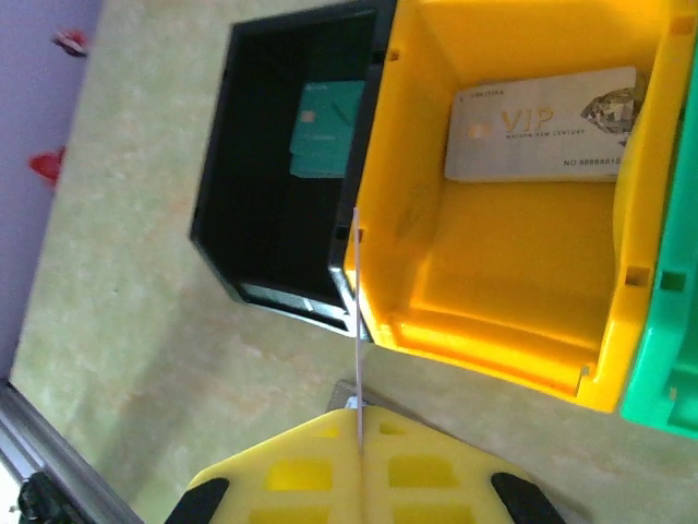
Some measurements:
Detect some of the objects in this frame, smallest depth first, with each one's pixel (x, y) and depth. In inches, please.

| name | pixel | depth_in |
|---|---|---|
| green plastic bin | [662, 392] | 6.2 |
| silver VIP card | [574, 127] | 8.5 |
| yellow plastic bin | [543, 287] | 8.8 |
| teal card | [326, 117] | 11.9 |
| black plastic bin | [275, 239] | 12.5 |
| red object | [73, 43] | 23.2 |
| red object | [47, 165] | 23.5 |

